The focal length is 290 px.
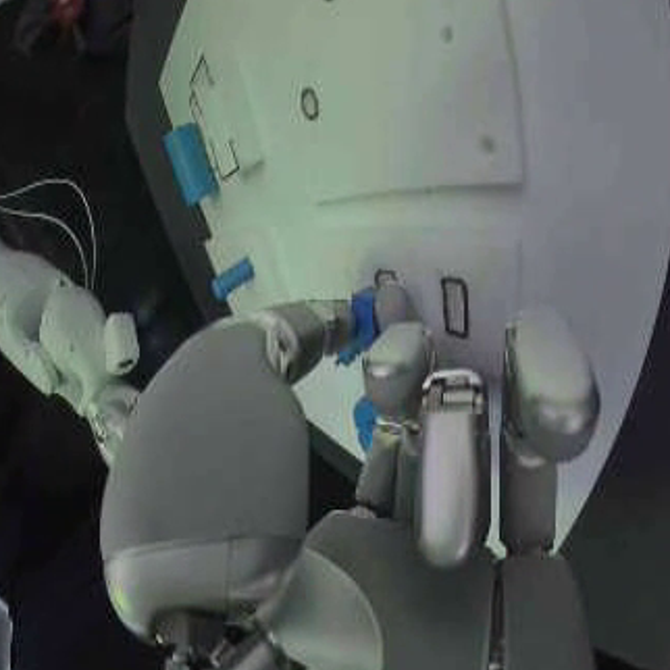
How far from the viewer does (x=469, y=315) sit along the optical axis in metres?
0.11

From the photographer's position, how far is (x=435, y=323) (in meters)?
0.13

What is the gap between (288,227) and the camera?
0.625ft

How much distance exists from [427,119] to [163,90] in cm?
31.0

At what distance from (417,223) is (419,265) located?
1.5cm

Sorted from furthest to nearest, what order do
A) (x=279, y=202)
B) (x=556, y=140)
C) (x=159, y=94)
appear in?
(x=159, y=94) > (x=279, y=202) > (x=556, y=140)

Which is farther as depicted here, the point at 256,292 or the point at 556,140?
the point at 256,292

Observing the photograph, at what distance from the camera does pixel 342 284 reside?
171mm

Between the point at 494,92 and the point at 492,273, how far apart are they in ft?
0.17

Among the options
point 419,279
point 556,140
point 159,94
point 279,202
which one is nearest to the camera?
point 556,140

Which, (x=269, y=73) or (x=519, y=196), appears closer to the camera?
(x=519, y=196)

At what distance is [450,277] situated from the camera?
11.1 cm

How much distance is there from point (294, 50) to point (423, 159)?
0.08 meters

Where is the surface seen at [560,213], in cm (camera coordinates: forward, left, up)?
(7.1, -7.2, 3.3)

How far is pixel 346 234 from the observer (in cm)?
15.0

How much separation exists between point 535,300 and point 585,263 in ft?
0.07

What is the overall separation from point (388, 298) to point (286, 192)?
9.2 centimetres

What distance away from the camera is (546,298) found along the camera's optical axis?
86mm

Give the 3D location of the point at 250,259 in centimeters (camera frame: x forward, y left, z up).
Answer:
(24.8, 7.6, 5.5)

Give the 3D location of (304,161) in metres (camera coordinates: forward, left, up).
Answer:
(0.143, 0.016, 0.075)

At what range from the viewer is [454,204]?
0.324 ft

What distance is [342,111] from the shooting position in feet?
0.36

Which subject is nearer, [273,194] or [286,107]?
[286,107]
